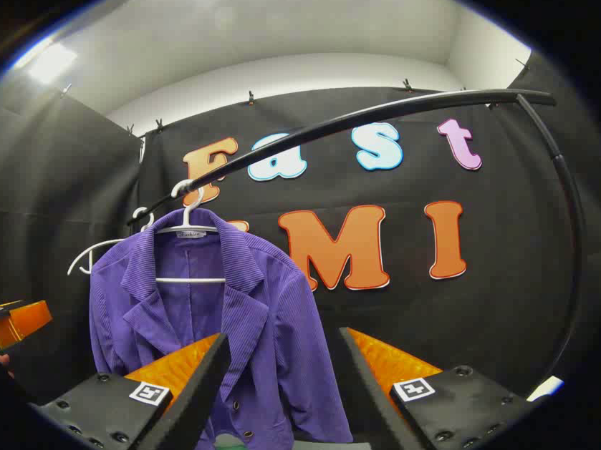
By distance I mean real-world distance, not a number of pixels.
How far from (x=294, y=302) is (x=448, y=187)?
31.33 inches

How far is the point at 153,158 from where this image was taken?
1048mm

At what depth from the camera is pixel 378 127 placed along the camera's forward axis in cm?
89.4

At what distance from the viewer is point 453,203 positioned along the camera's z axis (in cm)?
74.8

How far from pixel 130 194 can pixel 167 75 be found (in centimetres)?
185.7

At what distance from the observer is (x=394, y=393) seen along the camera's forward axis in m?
0.062

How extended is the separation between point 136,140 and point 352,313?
152.4 cm

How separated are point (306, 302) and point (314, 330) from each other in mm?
57

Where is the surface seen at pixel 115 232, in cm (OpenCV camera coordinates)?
(-84.9, 2.5, 81.0)

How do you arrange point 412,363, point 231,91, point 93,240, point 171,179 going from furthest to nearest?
point 231,91 → point 171,179 → point 93,240 → point 412,363

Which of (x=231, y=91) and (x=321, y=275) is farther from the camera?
(x=231, y=91)

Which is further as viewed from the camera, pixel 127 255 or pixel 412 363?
pixel 127 255

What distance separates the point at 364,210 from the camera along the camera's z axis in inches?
31.53

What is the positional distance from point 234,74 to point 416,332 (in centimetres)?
254.9

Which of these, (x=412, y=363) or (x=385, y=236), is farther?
(x=385, y=236)

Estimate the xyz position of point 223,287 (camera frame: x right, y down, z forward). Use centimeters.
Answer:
(-13.5, 12.5, 37.6)

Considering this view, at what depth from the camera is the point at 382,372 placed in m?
0.085

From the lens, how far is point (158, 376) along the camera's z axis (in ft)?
0.230

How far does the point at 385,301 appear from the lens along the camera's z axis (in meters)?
0.710

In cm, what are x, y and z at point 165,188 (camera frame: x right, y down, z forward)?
(-66.3, -21.5, 98.2)

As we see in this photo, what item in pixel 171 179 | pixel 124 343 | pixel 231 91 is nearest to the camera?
pixel 124 343

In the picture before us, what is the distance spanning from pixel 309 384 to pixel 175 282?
1.072ft

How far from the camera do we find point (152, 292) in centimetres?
31.2
